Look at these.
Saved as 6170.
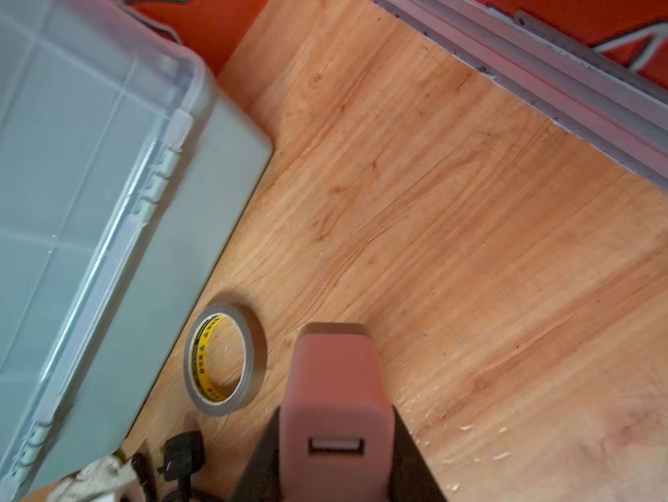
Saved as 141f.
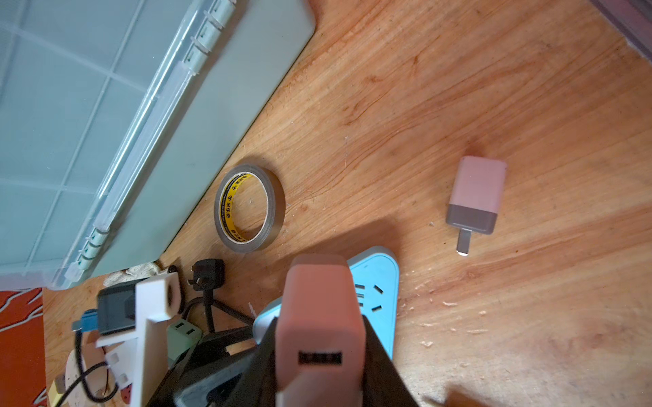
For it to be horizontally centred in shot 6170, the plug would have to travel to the right.
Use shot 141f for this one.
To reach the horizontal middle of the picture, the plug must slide left.
